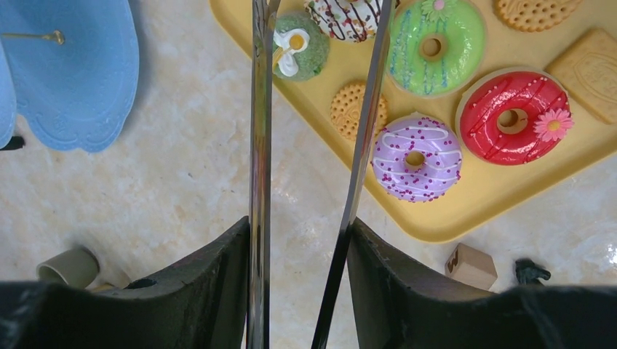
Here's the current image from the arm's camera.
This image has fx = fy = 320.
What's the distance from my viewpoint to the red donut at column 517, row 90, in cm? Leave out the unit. 20.0
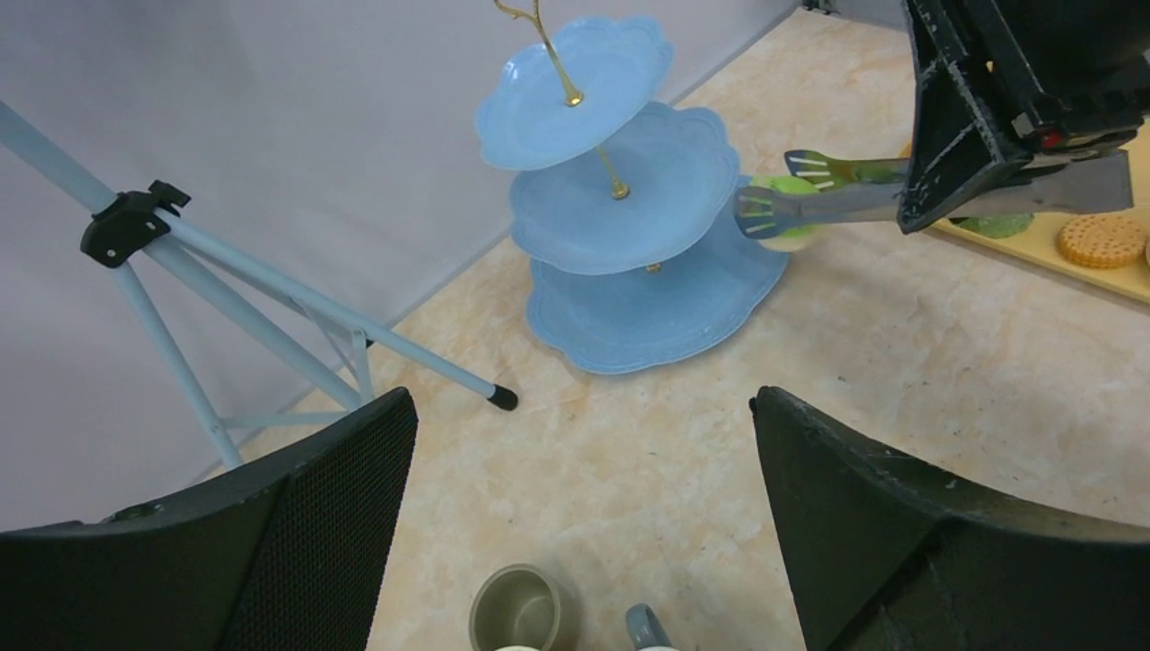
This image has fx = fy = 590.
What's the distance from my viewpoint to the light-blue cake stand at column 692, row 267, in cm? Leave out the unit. 56.0
